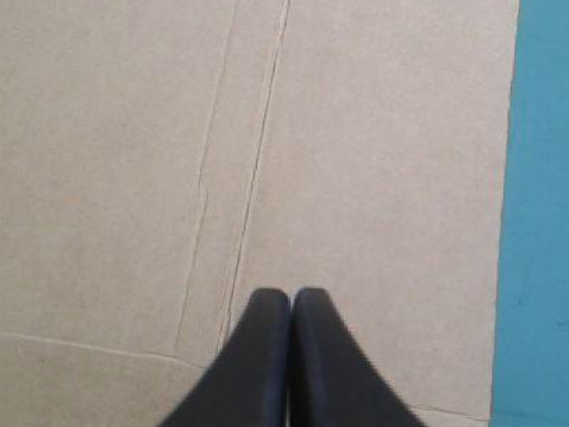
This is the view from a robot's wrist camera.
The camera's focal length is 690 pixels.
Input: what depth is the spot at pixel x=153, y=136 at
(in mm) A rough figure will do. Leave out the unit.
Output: 277
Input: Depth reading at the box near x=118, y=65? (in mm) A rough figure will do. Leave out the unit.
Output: 284
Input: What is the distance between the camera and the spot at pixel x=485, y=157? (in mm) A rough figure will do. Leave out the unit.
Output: 276
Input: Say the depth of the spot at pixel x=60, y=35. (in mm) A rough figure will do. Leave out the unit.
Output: 287
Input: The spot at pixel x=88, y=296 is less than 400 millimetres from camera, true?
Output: Yes.
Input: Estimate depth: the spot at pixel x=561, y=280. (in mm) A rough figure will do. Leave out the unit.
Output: 265
